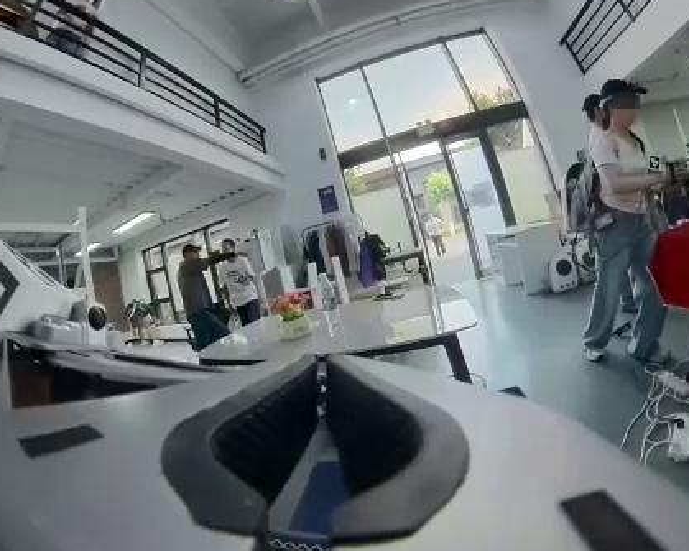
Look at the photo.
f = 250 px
the spot at pixel (262, 181) depth (m): 3.55
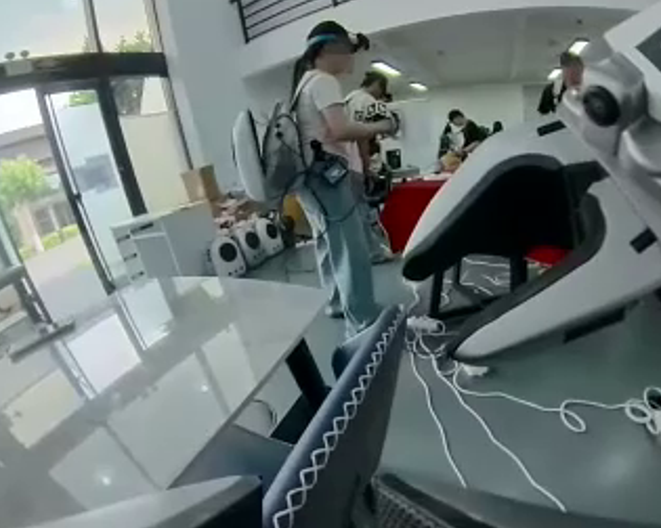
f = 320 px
the spot at pixel (24, 323) depth (m): 2.27
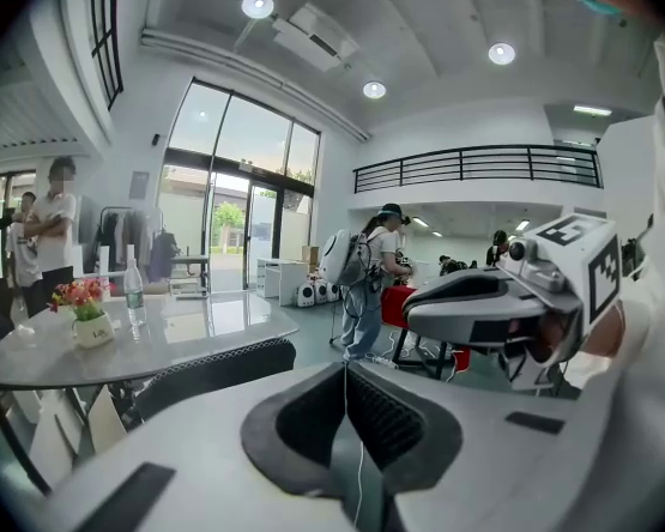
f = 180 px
the spot at pixel (266, 280) depth (m): 3.32
